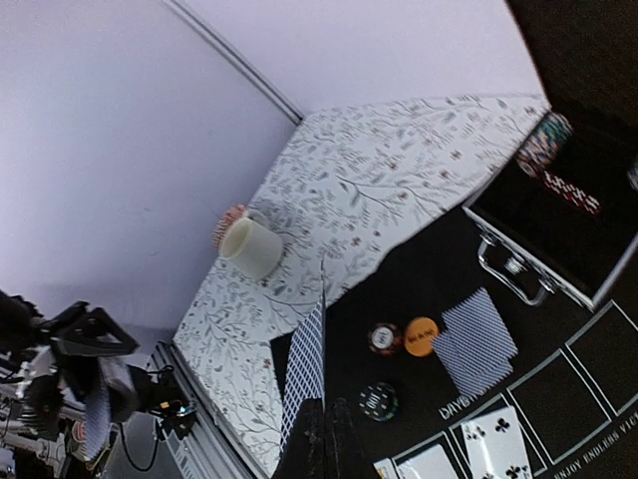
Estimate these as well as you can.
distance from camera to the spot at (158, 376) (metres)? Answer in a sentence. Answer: It's 0.721 m away.
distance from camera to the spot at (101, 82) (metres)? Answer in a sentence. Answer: It's 0.604 m away.
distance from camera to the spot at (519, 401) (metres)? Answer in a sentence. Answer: It's 0.275 m away.
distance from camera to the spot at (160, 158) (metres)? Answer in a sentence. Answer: It's 0.741 m away.
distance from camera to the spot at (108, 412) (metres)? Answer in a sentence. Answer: It's 0.213 m away.
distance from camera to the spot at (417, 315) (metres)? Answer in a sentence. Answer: It's 0.406 m away.
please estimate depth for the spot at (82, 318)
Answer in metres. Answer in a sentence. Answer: It's roughly 0.279 m from the lens.
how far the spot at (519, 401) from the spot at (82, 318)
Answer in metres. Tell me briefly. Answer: Roughly 0.450 m.
